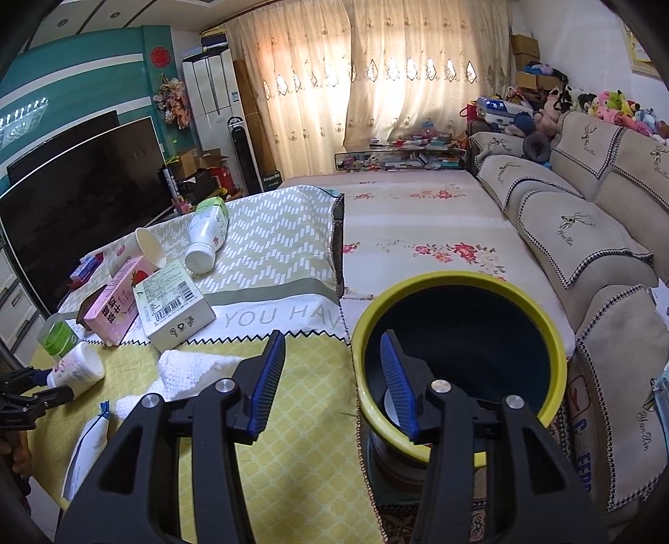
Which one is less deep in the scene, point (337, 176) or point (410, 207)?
point (410, 207)

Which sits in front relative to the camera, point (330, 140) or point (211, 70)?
point (211, 70)

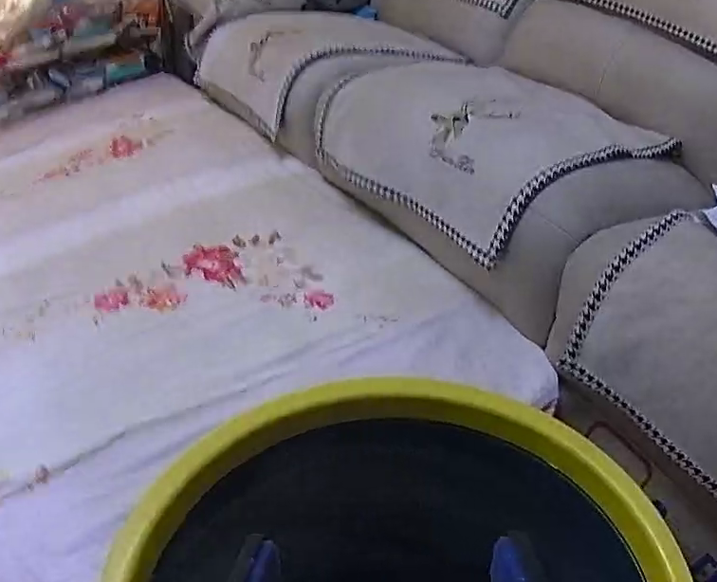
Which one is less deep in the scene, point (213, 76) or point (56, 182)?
point (56, 182)

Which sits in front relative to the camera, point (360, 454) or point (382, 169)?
point (360, 454)

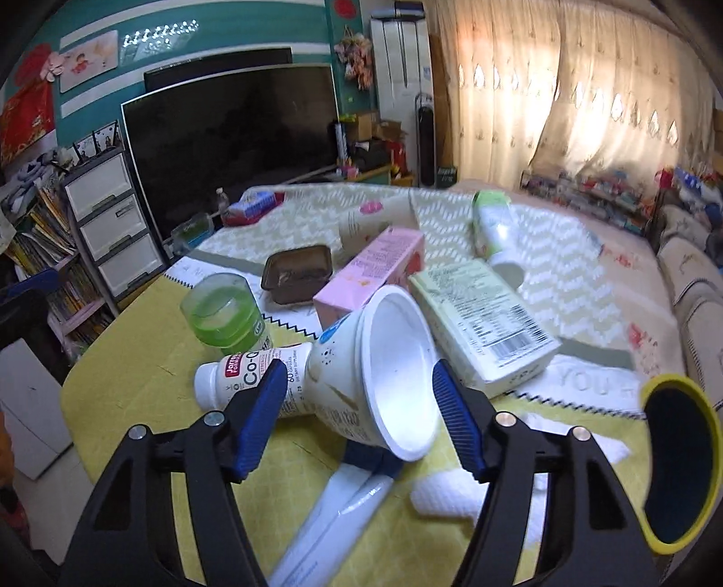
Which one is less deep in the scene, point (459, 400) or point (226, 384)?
point (459, 400)

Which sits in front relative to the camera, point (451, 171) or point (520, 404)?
point (520, 404)

